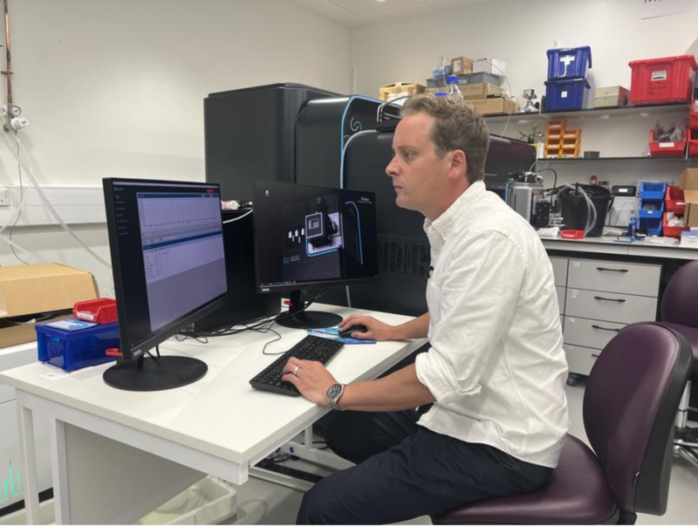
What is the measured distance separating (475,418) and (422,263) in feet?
2.78

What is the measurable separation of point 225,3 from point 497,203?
382 centimetres

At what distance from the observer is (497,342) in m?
1.12

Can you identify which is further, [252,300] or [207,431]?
[252,300]

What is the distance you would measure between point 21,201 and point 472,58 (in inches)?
155

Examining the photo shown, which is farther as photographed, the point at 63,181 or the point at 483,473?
the point at 63,181

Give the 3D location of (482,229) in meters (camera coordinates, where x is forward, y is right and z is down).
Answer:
(1.10, 0.28, -0.07)

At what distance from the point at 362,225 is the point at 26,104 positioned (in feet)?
7.36

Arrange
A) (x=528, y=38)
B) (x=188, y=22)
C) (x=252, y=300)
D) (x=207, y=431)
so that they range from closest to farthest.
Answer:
(x=207, y=431)
(x=252, y=300)
(x=188, y=22)
(x=528, y=38)

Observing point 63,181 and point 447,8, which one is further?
point 447,8

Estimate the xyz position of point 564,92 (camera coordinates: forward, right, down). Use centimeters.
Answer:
(404, 168, -134)

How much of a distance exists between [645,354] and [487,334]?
42cm

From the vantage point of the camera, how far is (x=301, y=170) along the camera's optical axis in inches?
86.1

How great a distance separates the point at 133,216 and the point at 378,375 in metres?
0.77

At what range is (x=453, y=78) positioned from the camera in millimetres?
3480

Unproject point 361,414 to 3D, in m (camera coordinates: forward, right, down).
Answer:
(1.55, 0.04, 0.45)

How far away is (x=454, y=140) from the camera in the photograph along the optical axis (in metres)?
1.24

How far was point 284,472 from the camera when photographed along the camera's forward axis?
219 cm

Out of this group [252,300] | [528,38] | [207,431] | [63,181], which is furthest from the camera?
[528,38]

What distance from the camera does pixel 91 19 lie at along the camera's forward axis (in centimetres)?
319

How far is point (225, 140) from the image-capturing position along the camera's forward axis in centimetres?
226

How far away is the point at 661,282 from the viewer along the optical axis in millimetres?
3018

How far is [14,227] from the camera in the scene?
9.29ft
